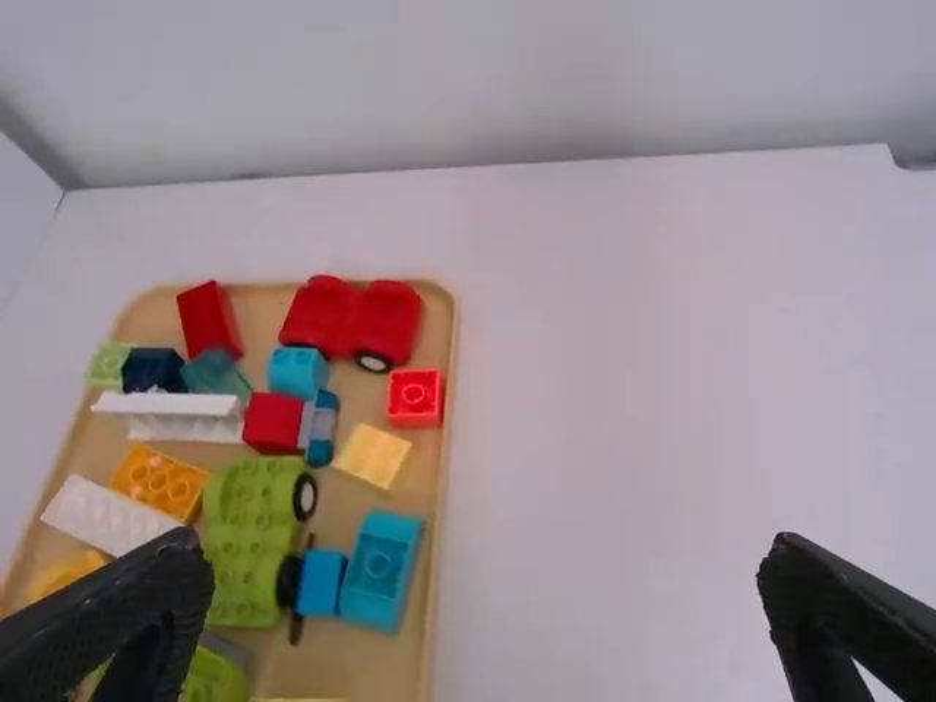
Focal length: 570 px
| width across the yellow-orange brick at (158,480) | 0.032 metres. |
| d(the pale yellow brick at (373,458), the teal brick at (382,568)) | 0.064 metres. |
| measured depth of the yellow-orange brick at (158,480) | 0.358 metres. |
